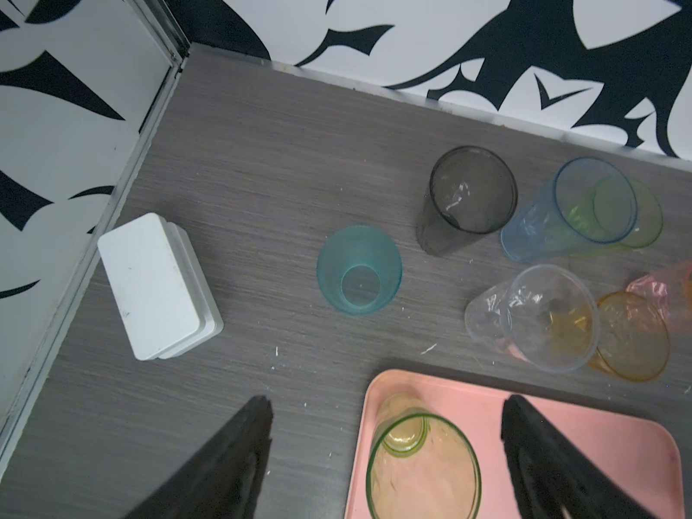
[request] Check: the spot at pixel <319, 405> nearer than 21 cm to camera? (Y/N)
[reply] N
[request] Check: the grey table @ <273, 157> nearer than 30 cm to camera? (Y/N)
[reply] N
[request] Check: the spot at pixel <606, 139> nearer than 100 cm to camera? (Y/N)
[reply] Y
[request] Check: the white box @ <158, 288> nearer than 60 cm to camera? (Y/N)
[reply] Y
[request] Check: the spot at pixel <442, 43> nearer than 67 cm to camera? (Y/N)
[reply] Y
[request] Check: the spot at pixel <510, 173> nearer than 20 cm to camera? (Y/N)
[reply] N
